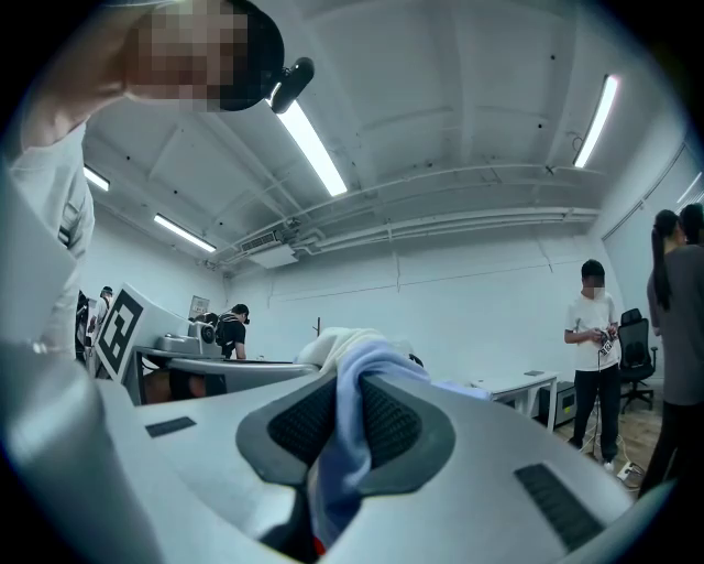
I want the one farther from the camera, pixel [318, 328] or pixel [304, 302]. pixel [304, 302]
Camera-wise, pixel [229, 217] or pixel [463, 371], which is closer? pixel [463, 371]
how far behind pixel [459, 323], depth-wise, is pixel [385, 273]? 0.6m
